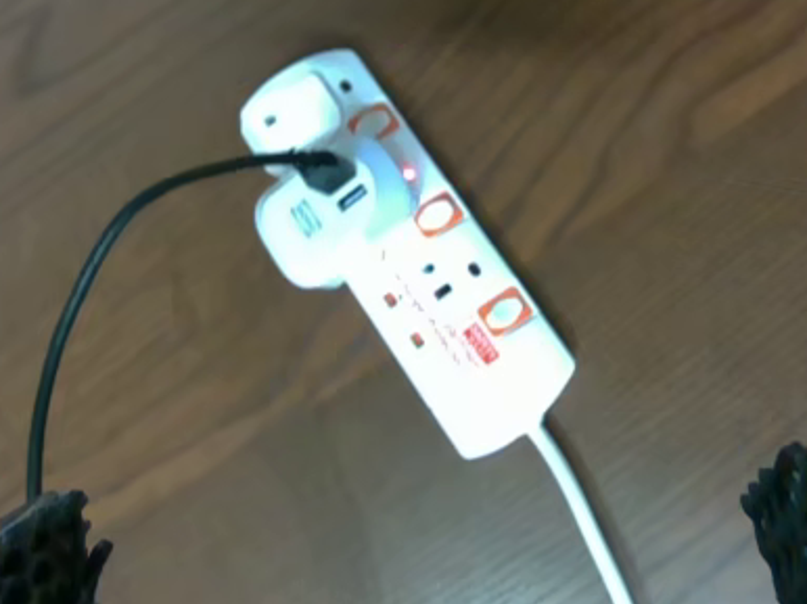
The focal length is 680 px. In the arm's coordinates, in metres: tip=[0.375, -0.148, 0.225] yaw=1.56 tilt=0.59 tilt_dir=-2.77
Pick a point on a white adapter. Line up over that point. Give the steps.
White adapter: at (387, 237)
Where the gripper would land: (513, 418)
Gap right in the picture ≈ -0.056 m
Gap up in the picture ≈ 0.081 m
Picture right, in the arm's axes = (cos(yaw), sin(yaw)) = (cos(1.56), sin(1.56)) = (0.011, 1.000)
Picture up, in the arm's axes = (-sin(yaw), cos(yaw)) = (-1.000, 0.011)
Move = gap right * picture right + gap up * picture up = -0.056 * (0.011, 1.000) + 0.081 * (-1.000, 0.011) = (-0.082, -0.055) m
Target = tip + move = (0.375, -0.148) + (-0.082, -0.055) = (0.293, -0.203) m
Length of the move = sqrt((-0.082)^2 + (-0.055)^2) = 0.099 m
Lined up to begin with (within 0.02 m)? 0.099 >= 0.02, so no
